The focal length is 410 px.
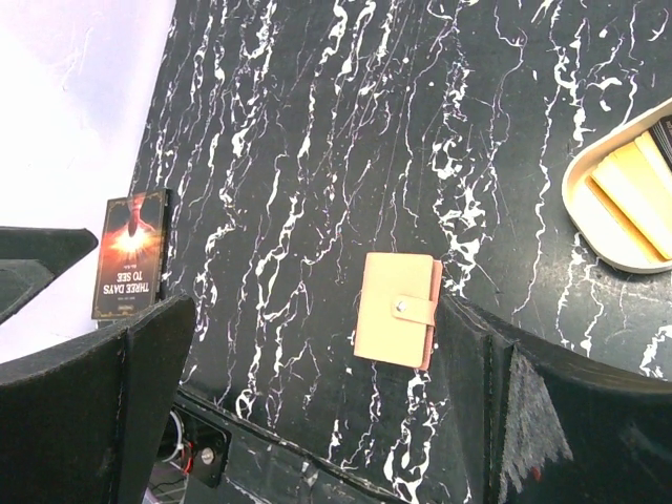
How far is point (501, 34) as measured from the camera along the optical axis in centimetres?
40.5

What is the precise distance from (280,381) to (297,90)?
0.37 metres

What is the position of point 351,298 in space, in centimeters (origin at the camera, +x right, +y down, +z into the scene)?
(1.6, 4.6, 44.6)

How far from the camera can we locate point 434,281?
390mm

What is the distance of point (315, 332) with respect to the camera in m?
0.46

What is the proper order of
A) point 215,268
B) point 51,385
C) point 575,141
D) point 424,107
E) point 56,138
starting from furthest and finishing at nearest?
point 56,138 → point 215,268 → point 424,107 → point 575,141 → point 51,385

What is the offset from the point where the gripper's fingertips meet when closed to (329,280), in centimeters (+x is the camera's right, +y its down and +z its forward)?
(0.0, 1.1, 31.6)

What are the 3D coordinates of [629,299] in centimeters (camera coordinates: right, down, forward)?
(22.4, 3.4, 31.3)

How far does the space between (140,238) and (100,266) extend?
100 mm

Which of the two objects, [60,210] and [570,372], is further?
[60,210]

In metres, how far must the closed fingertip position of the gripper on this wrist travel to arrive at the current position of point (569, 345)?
0.27

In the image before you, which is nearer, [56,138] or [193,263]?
[193,263]

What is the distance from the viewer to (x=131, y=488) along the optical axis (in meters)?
0.10

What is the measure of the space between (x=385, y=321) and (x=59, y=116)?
0.62 metres

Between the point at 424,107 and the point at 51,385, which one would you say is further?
the point at 424,107

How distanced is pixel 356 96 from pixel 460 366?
1.408ft

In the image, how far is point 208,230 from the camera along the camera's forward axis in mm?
591

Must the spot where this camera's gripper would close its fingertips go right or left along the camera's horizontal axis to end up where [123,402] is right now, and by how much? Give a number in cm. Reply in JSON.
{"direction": "left", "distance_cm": 4.2}

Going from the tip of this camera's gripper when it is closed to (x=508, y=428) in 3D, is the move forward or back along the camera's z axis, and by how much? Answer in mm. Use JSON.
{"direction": "back", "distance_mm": 58}

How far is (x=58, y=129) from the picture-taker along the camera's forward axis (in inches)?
25.67

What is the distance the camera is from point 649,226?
0.30 m

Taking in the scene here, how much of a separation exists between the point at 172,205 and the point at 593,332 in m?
0.58

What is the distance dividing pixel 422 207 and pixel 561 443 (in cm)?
36.0

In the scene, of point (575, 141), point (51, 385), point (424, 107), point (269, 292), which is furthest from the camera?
point (269, 292)

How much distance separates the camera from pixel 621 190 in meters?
0.31

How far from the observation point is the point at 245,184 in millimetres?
567

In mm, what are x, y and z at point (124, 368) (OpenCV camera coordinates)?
(-50, 26, 96)
